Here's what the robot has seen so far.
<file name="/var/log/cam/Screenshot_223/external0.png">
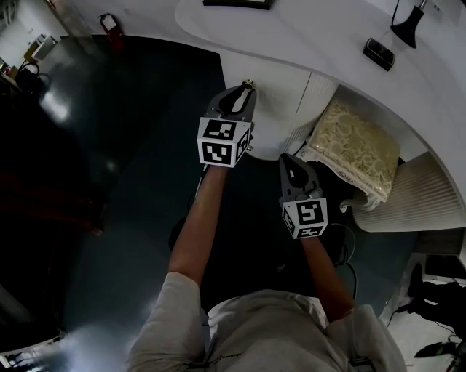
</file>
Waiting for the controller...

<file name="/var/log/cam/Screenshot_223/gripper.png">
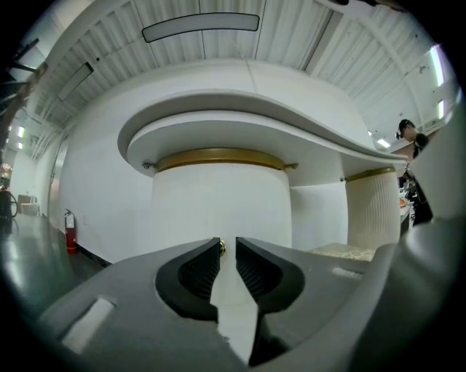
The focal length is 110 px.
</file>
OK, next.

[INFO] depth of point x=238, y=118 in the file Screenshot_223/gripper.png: 11.4 cm
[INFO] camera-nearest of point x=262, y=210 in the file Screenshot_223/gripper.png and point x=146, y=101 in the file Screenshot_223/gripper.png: point x=262, y=210 in the file Screenshot_223/gripper.png
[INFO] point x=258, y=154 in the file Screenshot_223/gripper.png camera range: 18.3 cm
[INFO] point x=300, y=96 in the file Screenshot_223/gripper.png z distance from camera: 92.4 cm
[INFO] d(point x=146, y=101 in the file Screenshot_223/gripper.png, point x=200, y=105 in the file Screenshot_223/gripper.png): 138.1 cm
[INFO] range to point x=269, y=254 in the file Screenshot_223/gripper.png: 7.3 cm
